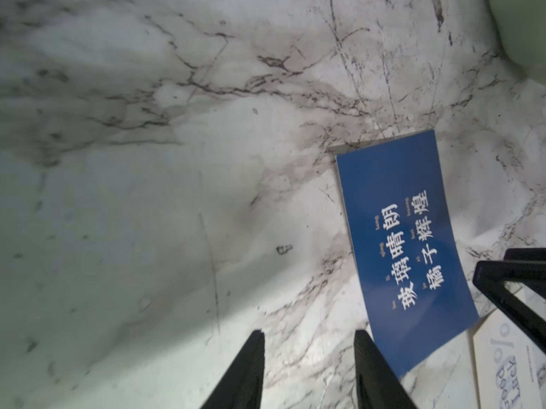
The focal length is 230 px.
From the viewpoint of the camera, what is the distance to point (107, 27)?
9.4cm

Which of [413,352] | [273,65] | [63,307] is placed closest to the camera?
[63,307]

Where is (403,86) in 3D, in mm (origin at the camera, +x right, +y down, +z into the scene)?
(81, -68, 136)

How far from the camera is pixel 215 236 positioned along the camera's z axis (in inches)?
4.15

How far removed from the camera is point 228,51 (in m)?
0.11

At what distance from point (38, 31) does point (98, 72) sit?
1.7cm

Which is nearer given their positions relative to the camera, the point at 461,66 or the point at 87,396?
the point at 87,396

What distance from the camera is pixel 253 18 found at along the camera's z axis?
0.357 ft

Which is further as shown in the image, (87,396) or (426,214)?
(426,214)

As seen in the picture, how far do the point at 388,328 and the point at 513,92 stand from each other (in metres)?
0.21

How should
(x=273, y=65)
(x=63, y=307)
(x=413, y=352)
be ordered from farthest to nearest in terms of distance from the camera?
(x=413, y=352) → (x=273, y=65) → (x=63, y=307)

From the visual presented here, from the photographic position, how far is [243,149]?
109 mm

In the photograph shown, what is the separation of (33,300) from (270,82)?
4.57 inches

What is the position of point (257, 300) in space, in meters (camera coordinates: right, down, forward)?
(-0.006, 0.042, 0.111)

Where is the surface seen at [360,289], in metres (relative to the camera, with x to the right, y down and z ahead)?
(0.051, 0.046, 0.128)

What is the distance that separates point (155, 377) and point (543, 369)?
34.6 cm

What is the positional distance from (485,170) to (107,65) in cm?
23.6

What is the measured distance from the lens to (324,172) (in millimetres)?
121

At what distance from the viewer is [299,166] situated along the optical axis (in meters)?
0.12

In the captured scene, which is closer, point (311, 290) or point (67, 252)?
point (67, 252)

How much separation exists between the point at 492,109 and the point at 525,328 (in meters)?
0.16

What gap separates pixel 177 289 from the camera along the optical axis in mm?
101

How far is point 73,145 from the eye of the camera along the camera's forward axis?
0.09 m
